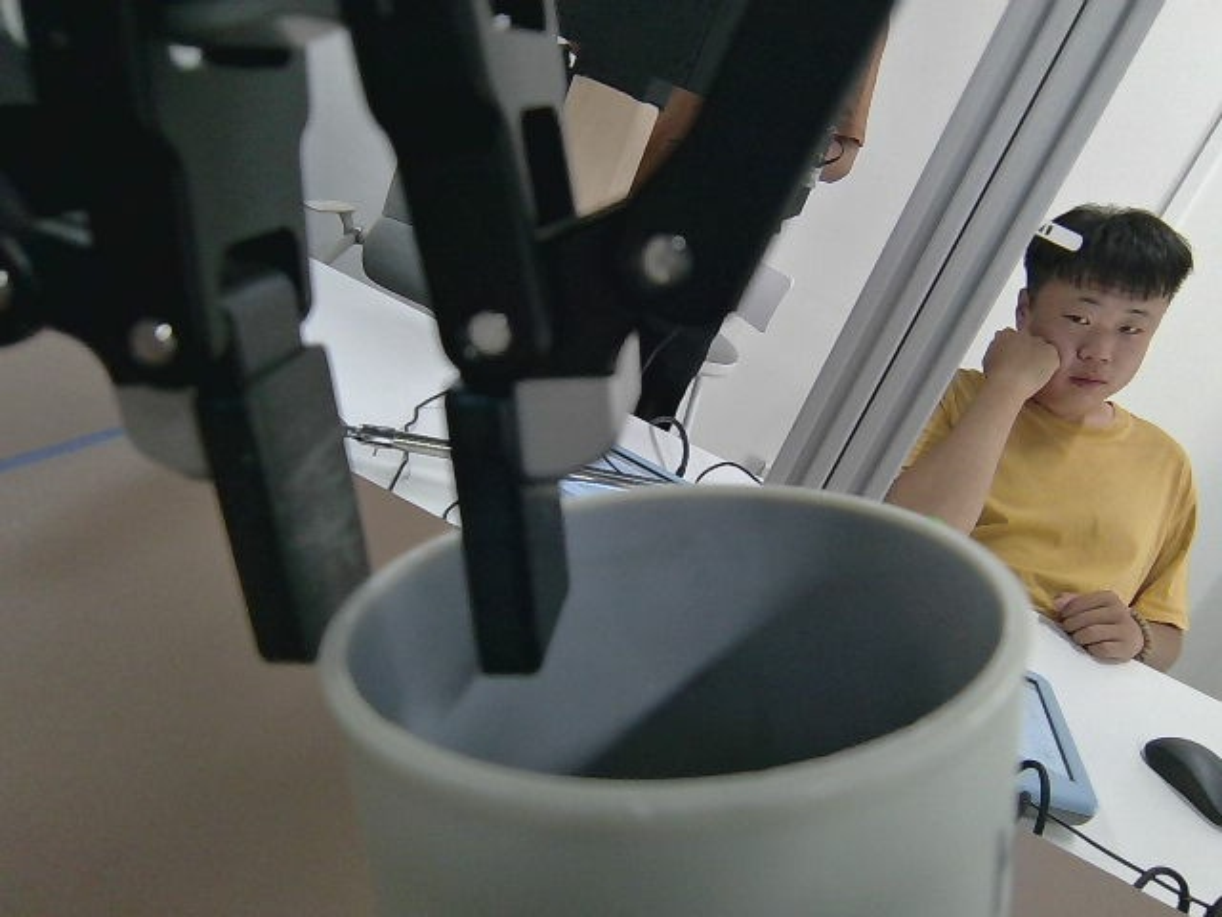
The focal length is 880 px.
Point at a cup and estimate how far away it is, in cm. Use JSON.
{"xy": [766, 721], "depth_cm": 15.1}
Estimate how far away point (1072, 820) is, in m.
0.73
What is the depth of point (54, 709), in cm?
35.3
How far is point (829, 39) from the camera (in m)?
0.08
